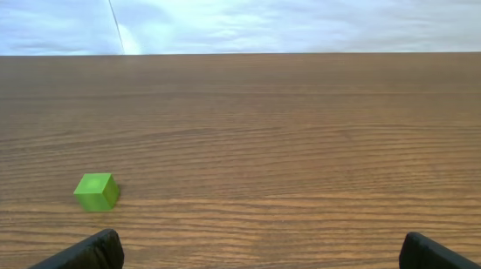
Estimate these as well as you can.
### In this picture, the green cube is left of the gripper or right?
left

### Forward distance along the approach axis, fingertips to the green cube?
roughly 144 mm

